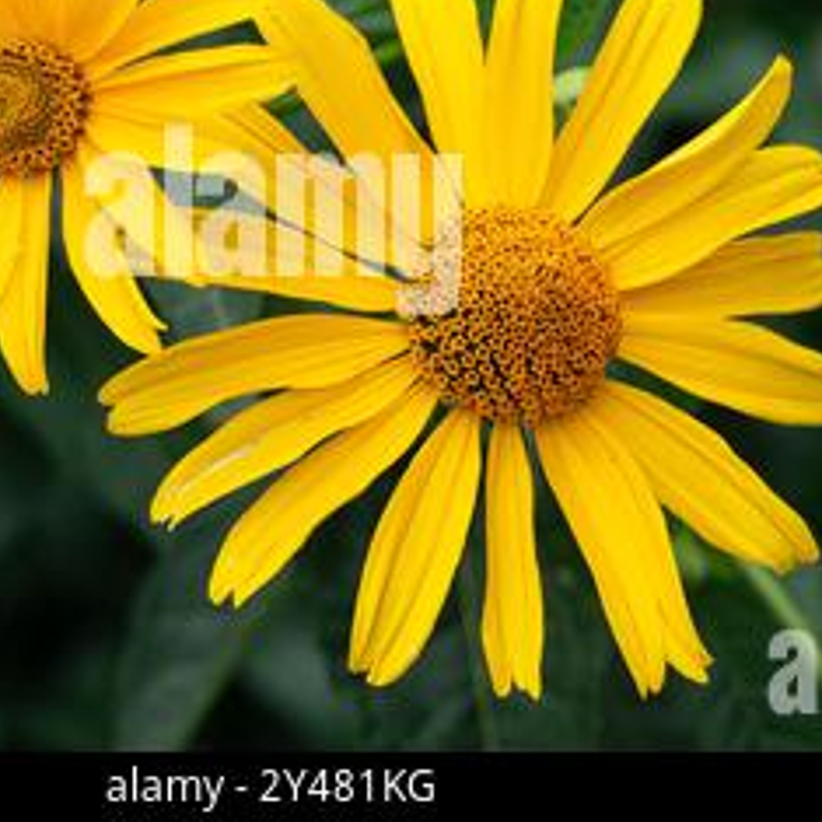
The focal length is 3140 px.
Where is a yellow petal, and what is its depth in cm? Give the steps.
Pixel: (246, 369)
Edges: (99, 400), (404, 327)
Apparent span = √((404 − 99)² + (400 − 327)²) = 314 px
True span ≈ 3.0 cm
Distance = focal length × true span ÷ apparent span = 3140 × 3.0 ÷ 314 = 30.0 cm
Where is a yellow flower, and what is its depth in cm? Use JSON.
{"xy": [515, 330], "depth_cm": 30.8}
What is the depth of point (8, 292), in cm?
30.5
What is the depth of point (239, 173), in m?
0.29
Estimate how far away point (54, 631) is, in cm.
44.6
